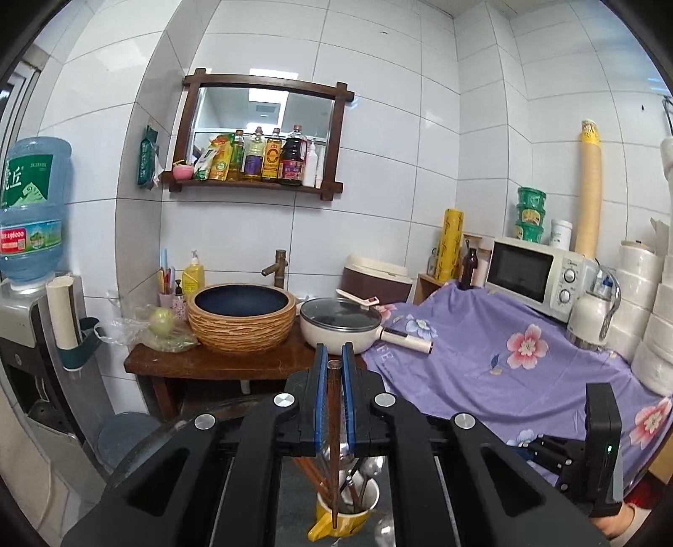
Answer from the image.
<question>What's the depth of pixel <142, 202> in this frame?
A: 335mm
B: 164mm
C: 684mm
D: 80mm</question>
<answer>C</answer>
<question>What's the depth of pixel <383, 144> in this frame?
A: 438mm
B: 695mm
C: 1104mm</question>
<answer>C</answer>
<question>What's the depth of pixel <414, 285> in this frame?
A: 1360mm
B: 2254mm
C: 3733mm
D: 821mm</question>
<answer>A</answer>
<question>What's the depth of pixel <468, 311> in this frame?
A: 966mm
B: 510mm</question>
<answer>A</answer>
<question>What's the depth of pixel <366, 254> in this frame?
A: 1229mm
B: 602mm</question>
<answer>A</answer>
